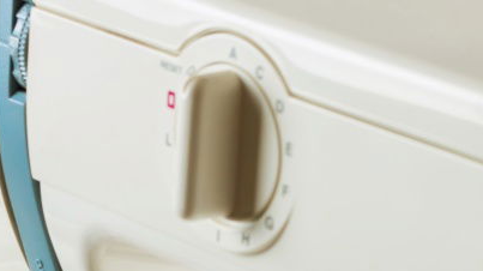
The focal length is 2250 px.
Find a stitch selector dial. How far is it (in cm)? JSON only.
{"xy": [230, 144], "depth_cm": 47.3}
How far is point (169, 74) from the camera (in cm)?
48.5
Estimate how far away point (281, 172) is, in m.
0.469
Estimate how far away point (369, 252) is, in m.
0.458
